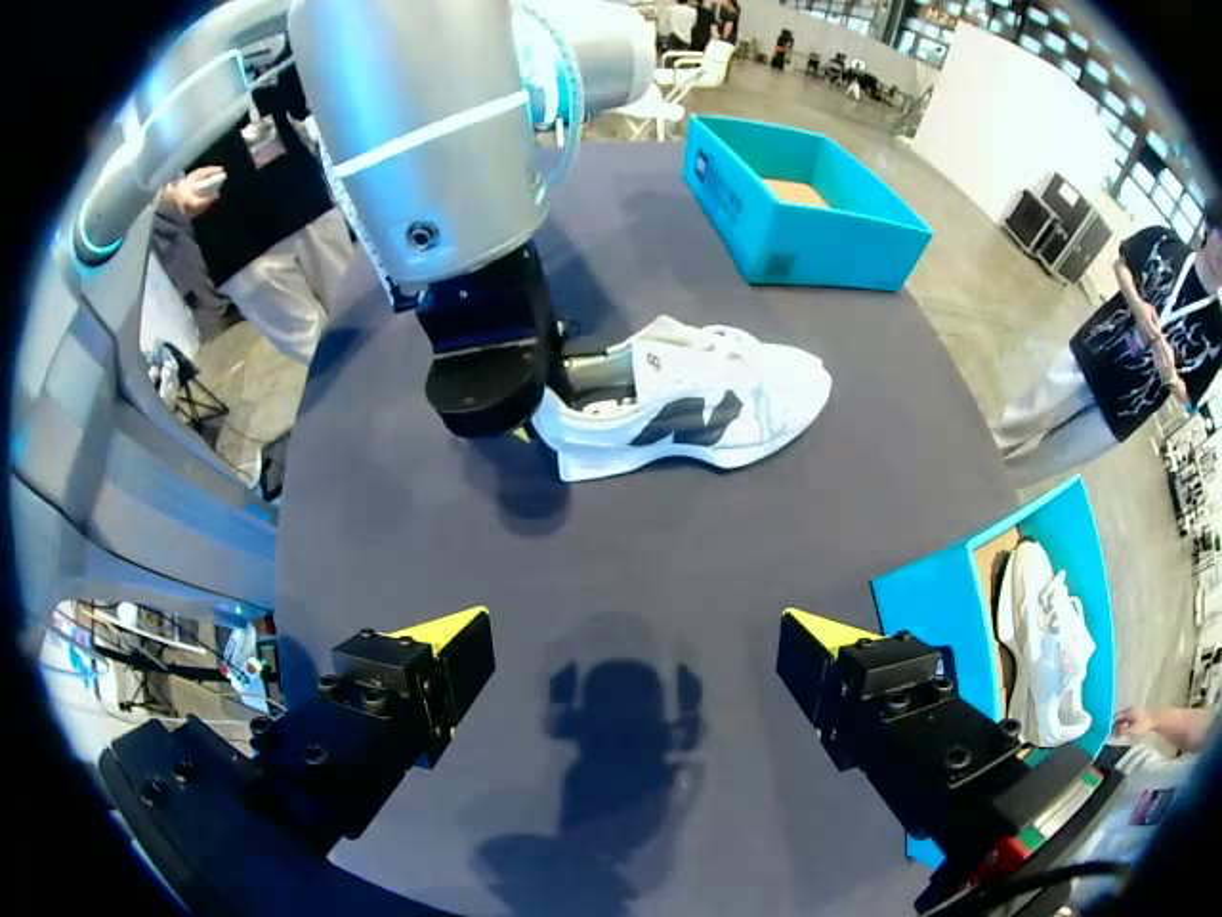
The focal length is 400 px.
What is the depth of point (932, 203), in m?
2.50
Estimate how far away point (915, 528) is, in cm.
37.3
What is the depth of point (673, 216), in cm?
56.7
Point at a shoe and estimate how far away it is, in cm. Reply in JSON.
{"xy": [697, 392], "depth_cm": 30.6}
